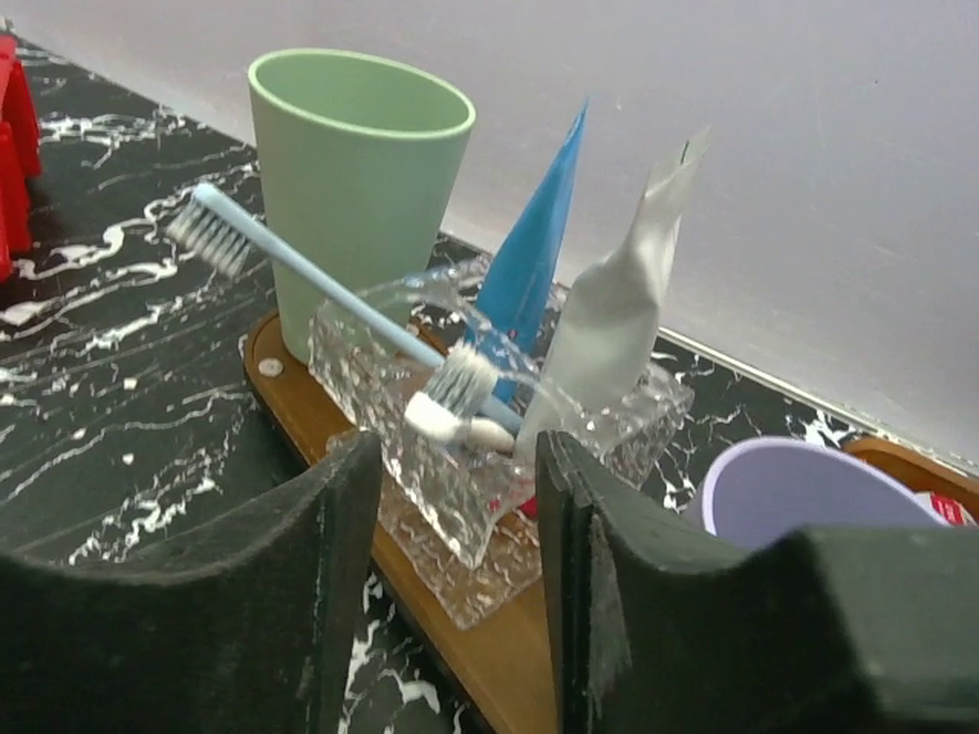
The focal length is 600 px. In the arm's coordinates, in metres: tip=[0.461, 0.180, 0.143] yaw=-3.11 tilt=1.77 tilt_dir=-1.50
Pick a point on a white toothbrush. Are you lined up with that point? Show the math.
White toothbrush: at (453, 410)
Where the gripper would land if lowered vertically: (394, 668)
Gap right in the picture ~ 0.002 m
Gap up in the picture ~ 0.030 m
Picture right, in the arm's axes = (cos(yaw), sin(yaw)) = (cos(-3.11), sin(-3.11)) = (-1.000, -0.032)
Picture up, in the arm's axes = (-sin(yaw), cos(yaw)) = (0.032, -1.000)
Move = gap right * picture right + gap up * picture up = 0.002 * (-1.000, -0.032) + 0.030 * (0.032, -1.000) = (-0.001, -0.030) m
Target = tip + move = (0.461, 0.180) + (-0.001, -0.030) = (0.460, 0.150) m
Distance to move = sqrt((-0.001)**2 + (-0.030)**2) = 0.030 m
Lined up (within 0.02 m)? 0.030 >= 0.02, so no
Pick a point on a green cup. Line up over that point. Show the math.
Green cup: at (360, 168)
Where the gripper would land if lowered vertically: (394, 668)
Gap right in the picture ~ -0.041 m
Gap up in the picture ~ 0.104 m
Picture right, in the arm's axes = (cos(yaw), sin(yaw)) = (cos(-3.11), sin(-3.11)) = (-1.000, -0.032)
Picture up, in the arm's axes = (-sin(yaw), cos(yaw)) = (0.032, -1.000)
Move = gap right * picture right + gap up * picture up = -0.041 * (-1.000, -0.032) + 0.104 * (0.032, -1.000) = (0.044, -0.103) m
Target = tip + move = (0.461, 0.180) + (0.044, -0.103) = (0.505, 0.077) m
Distance to move = sqrt(0.044**2 + (-0.103)**2) = 0.112 m
Already lined up (within 0.02 m)? 0.112 >= 0.02, so no
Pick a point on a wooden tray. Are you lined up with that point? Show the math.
Wooden tray: at (459, 635)
Where the gripper would land if lowered vertically: (394, 668)
Gap right in the picture ~ 0.020 m
Gap up in the picture ~ 0.001 m
Picture right, in the arm's axes = (cos(yaw), sin(yaw)) = (cos(-3.11), sin(-3.11)) = (-1.000, -0.032)
Picture up, in the arm's axes = (-sin(yaw), cos(yaw)) = (0.032, -1.000)
Move = gap right * picture right + gap up * picture up = 0.020 * (-1.000, -0.032) + 0.001 * (0.032, -1.000) = (-0.020, -0.002) m
Target = tip + move = (0.461, 0.180) + (-0.020, -0.002) = (0.441, 0.178) m
Distance to move = sqrt((-0.020)**2 + (-0.002)**2) = 0.02010 m
Lined up (within 0.02 m)? 0.02010 >= 0.02, so no
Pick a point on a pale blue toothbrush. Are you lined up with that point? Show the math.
Pale blue toothbrush: at (306, 268)
Where the gripper would land if lowered vertically: (394, 668)
Gap right in the picture ~ -0.048 m
Gap up in the picture ~ 0.053 m
Picture right, in the arm's axes = (cos(yaw), sin(yaw)) = (cos(-3.11), sin(-3.11)) = (-1.000, -0.032)
Picture up, in the arm's axes = (-sin(yaw), cos(yaw)) = (0.032, -1.000)
Move = gap right * picture right + gap up * picture up = -0.048 * (-1.000, -0.032) + 0.053 * (0.032, -1.000) = (0.050, -0.051) m
Target = tip + move = (0.461, 0.180) + (0.050, -0.051) = (0.511, 0.129) m
Distance to move = sqrt(0.050**2 + (-0.051)**2) = 0.071 m
Lined up (within 0.02 m)? 0.071 >= 0.02, so no
